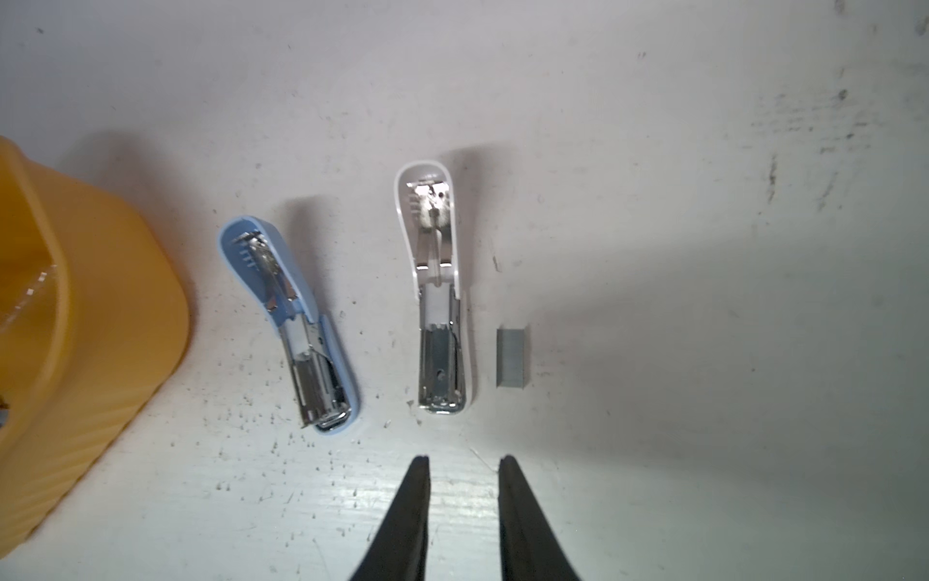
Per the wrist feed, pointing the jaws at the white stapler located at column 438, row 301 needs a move up.
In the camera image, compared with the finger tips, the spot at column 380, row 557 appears lower.
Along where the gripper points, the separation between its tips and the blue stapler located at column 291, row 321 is 0.085 m.
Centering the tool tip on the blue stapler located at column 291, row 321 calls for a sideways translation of 0.089 m left.
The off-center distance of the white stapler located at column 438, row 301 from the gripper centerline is 0.010 m left.
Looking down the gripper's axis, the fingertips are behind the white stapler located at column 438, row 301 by 0.074 m.
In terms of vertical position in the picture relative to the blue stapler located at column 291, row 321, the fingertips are further down.
